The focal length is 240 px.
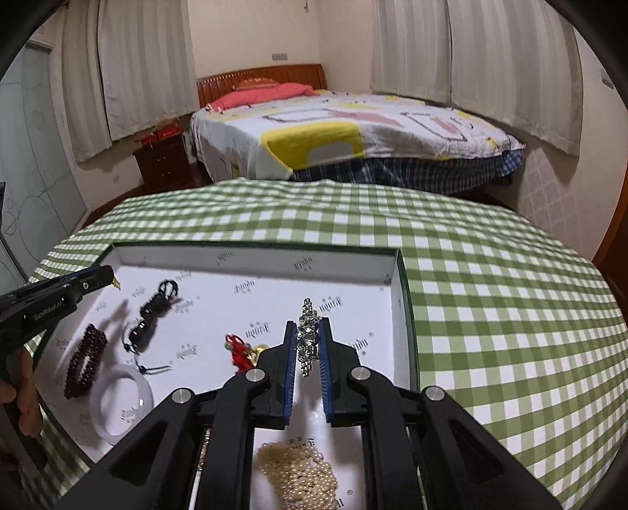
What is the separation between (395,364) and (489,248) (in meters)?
0.19

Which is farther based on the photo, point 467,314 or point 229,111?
point 229,111

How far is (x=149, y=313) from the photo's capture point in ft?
0.58

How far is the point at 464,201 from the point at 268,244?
0.36 metres

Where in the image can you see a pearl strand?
(302, 475)

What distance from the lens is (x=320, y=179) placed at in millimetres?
472

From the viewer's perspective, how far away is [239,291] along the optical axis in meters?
0.20

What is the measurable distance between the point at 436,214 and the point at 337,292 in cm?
22.5

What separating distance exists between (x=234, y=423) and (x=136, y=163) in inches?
102.82

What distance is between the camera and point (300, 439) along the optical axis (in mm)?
114

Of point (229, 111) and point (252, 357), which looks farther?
point (229, 111)

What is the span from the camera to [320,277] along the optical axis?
20.4cm

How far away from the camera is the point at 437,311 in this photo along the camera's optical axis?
0.564 ft

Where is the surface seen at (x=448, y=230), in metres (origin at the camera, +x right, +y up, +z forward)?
(0.162, 0.044, 0.237)

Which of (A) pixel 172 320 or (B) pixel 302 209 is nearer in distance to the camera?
(A) pixel 172 320

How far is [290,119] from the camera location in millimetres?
514

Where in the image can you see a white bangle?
(122, 404)

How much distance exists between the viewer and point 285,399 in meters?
0.07

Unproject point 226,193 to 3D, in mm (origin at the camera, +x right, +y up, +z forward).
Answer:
(-134, 126, 376)
